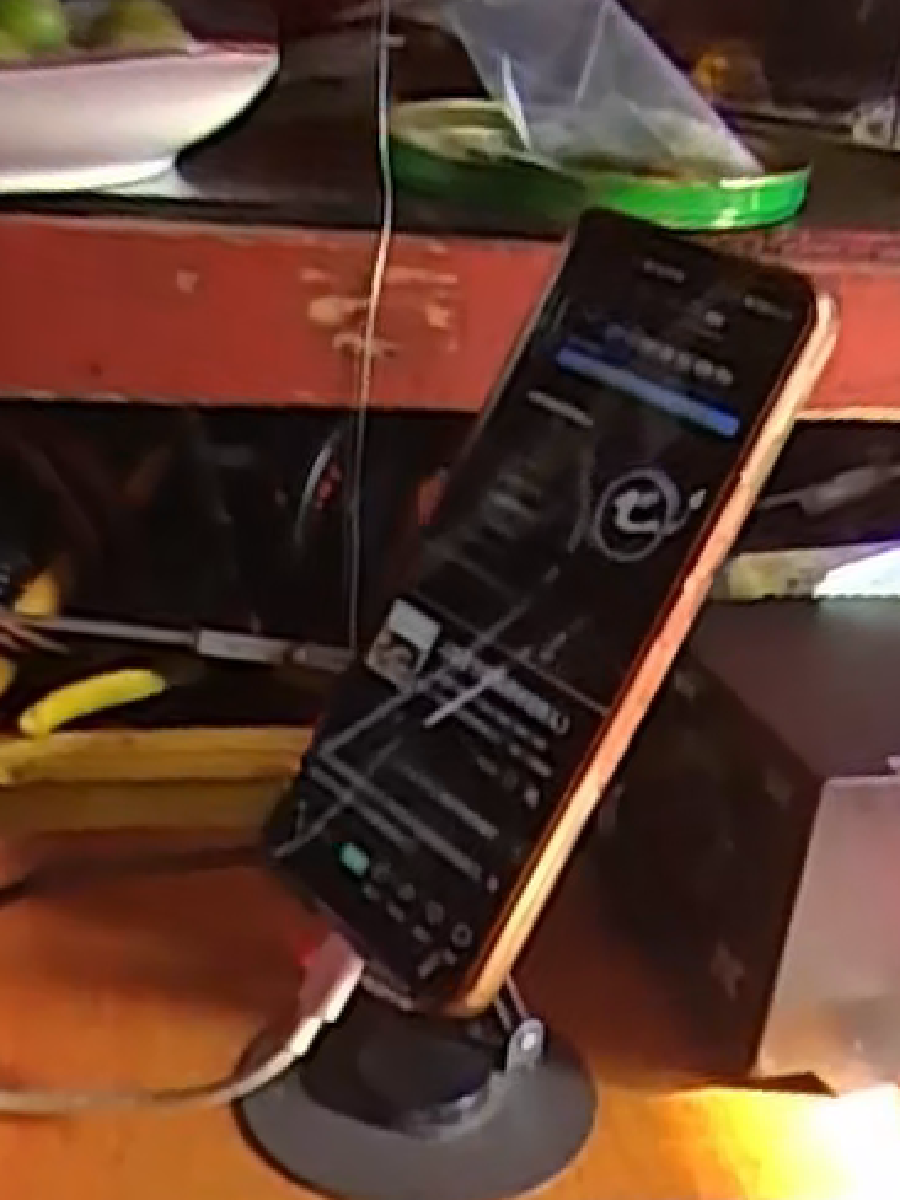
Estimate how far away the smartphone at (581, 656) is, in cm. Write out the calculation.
Edge pixels: (734, 254), (368, 967)
True span parallel to the image plane ≈ 17.1 cm
Span in the image = √((734 − 368)² + (967 − 254)²) = 801 px
Focal length ≈ 1770 px
Distance = focal length × true span / span in the image = 1770 × 17.1 / 801 = 37.8 cm
